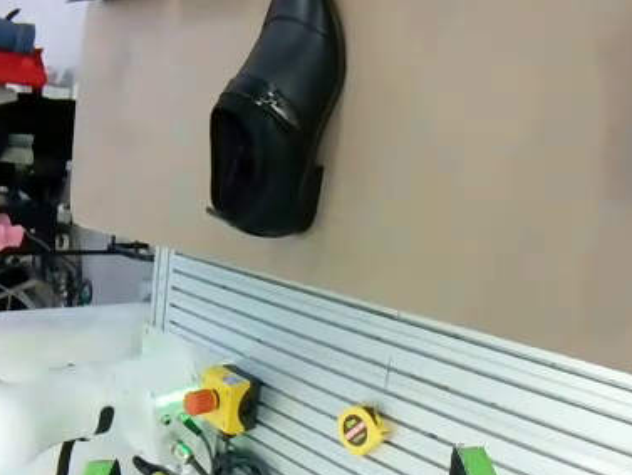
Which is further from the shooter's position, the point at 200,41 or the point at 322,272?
the point at 200,41

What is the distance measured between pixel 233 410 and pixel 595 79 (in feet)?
2.10

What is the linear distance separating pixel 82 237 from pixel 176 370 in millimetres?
2266

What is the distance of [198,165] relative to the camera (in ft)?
2.41

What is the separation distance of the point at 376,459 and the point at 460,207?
378 mm

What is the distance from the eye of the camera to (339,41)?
1.867 ft

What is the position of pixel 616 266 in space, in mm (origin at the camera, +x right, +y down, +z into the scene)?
(215, 17, 402)

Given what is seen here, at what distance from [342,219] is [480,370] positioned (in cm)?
22.2

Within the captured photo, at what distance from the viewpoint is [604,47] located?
0.40m

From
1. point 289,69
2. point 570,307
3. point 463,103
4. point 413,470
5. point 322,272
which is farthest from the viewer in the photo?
point 413,470

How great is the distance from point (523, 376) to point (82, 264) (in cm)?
279.9

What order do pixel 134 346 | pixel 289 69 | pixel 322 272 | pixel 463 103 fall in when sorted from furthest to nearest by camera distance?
pixel 134 346 → pixel 322 272 → pixel 289 69 → pixel 463 103

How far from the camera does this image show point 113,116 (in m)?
0.89

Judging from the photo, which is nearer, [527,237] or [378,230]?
[527,237]

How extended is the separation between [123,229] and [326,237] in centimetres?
39.6

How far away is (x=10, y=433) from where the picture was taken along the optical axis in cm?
69.0

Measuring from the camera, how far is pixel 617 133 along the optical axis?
40.0 cm

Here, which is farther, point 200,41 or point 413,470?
point 200,41

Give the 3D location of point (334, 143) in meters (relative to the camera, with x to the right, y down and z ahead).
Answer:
(0.018, -0.091, 0.585)

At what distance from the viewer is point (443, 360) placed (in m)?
0.66

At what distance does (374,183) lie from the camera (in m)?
0.55

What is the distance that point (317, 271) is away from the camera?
0.60 m

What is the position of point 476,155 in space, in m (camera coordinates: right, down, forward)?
(0.130, -0.067, 0.480)
